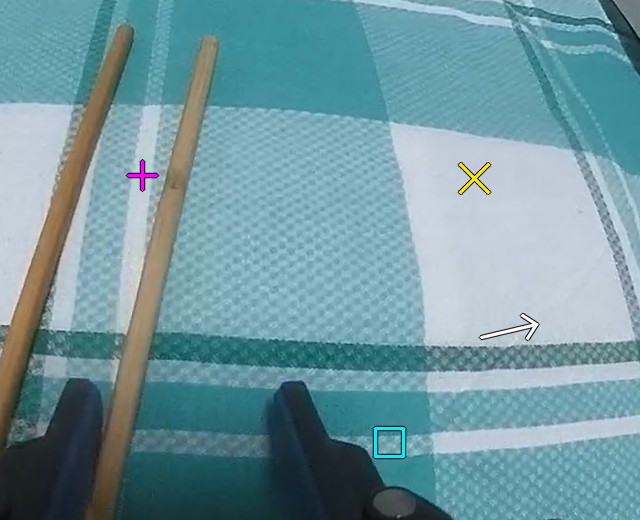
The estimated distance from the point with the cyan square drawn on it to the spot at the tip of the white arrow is 5.8 centimetres.
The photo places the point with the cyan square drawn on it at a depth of 12.8 centimetres.
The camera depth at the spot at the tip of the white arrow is 15.4 centimetres.
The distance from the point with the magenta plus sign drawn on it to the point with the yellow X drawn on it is 10.3 centimetres.
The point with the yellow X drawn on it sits 17.6 centimetres from the camera.
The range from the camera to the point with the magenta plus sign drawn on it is 14.9 centimetres.
